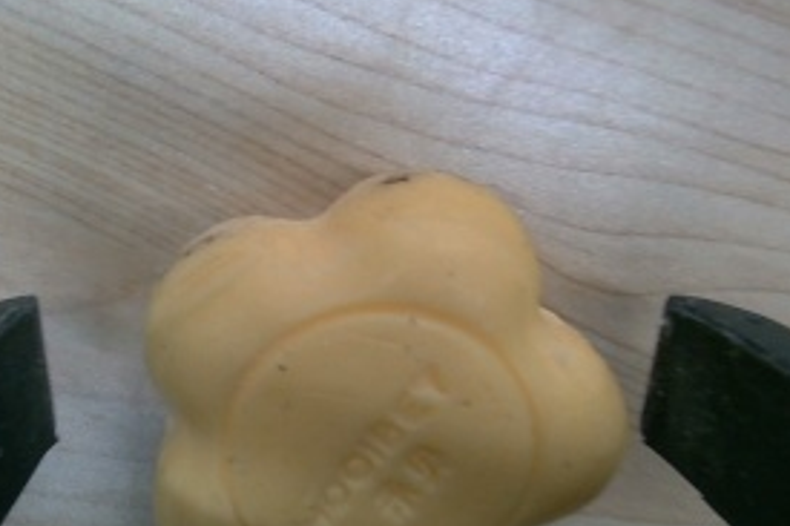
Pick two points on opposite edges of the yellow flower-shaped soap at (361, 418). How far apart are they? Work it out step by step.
Physical size ~ 5.4 cm
Opposite edges: (159, 479), (591, 350)
Size in pixels = sqrt((591 - 159)**2 + (479 - 350)**2) = 451 px
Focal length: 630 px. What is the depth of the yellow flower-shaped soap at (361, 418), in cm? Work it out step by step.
Distance = focal length * physical size / size in pixels = 630 * 5.4 / 451 = 7.5 cm
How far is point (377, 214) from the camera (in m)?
0.067
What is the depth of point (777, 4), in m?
0.091
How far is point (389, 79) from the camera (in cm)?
9.2
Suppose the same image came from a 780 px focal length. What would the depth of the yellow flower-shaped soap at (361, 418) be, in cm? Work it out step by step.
Distance = focal length * physical size / size in pixels = 780 * 5.4 / 451 = 9.3 cm
